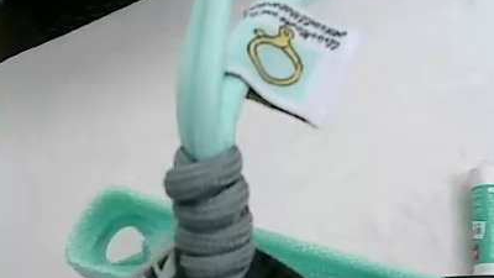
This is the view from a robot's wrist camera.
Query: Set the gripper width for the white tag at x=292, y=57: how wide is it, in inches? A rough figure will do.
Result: 1in
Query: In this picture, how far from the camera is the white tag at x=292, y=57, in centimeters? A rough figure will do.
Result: 12cm
